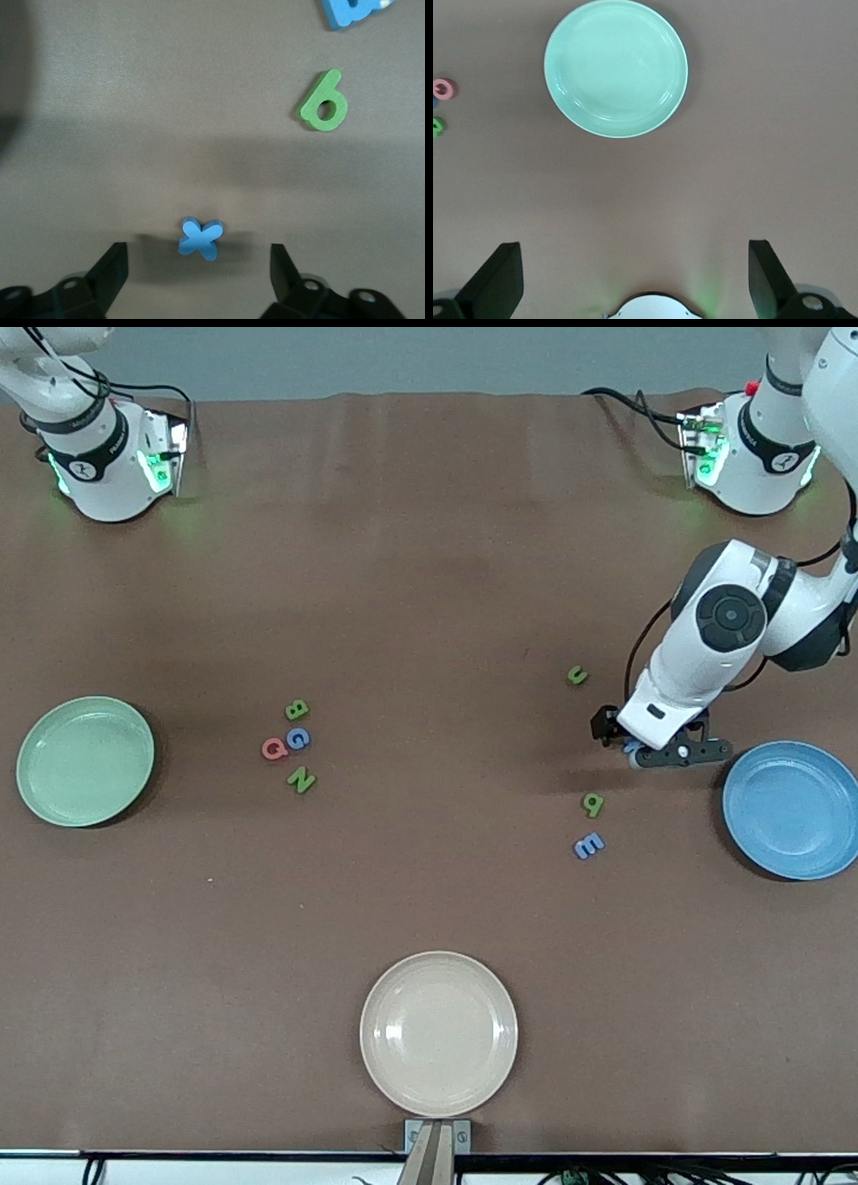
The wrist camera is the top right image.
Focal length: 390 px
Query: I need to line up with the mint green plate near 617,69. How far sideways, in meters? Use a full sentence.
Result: The side-to-side move that centers the gripper on the mint green plate near 617,69 is 0.048 m to the left.
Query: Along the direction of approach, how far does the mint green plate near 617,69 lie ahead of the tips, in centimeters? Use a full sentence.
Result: Projected onto the approach axis, the distance from the fingertips to the mint green plate near 617,69 comes to 39.8 cm.
